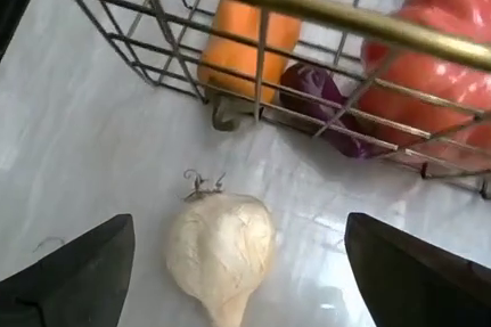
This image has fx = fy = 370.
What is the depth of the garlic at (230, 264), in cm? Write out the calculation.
Actual size ≈ 4.0 cm
Edge pixels: (166, 246), (266, 274)
Apparent size = √((266 - 166)² + (274 - 246)²) = 104 px
Distance = focal length · actual size / apparent size = 370 · 4.0 / 104 = 14.2 cm
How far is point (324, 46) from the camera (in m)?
0.208
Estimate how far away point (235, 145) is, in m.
0.193
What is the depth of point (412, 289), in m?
0.077
